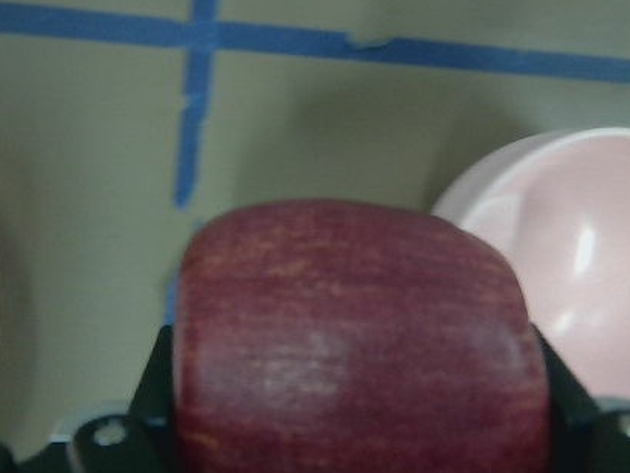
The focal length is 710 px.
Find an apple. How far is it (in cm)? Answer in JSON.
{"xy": [360, 363], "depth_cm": 12.3}
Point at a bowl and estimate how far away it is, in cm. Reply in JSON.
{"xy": [607, 218], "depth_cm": 29.6}
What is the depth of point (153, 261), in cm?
26.2
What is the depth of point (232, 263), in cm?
14.4
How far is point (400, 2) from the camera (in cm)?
26.1
